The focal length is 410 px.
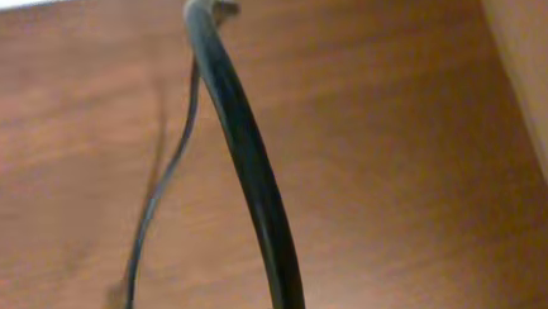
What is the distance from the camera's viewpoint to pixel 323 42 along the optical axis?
419mm

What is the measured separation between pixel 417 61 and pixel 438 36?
0.04m

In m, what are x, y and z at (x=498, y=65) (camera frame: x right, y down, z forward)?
(0.240, -0.095, 0.431)

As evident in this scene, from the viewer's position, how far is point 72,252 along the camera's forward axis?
1.162 ft

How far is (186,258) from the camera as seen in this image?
36.0 cm

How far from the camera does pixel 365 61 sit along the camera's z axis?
0.42m

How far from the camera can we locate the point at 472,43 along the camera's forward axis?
434 mm

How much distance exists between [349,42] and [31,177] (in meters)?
0.32

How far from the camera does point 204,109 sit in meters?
0.39

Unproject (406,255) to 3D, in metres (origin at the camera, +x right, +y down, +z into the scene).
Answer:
(0.126, 0.095, 0.377)

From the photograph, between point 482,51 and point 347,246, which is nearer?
point 347,246

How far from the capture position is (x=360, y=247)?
0.38m

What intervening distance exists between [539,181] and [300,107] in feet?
0.85

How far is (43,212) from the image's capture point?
360 millimetres

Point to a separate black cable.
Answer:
(253, 160)

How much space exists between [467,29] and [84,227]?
16.81 inches

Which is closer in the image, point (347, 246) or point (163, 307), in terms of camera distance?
point (163, 307)

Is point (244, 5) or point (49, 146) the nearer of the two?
point (49, 146)
